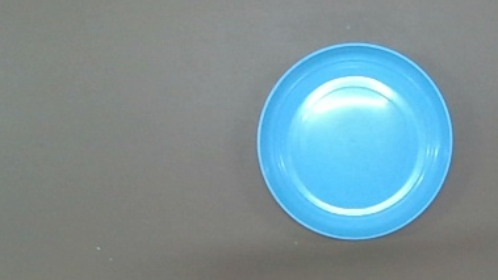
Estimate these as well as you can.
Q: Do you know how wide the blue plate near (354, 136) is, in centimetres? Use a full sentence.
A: In reality, the blue plate near (354, 136) is 19.6 centimetres wide.
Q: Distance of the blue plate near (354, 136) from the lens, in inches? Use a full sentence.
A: The estimated depth of the blue plate near (354, 136) from the camera is 20.8 inches.
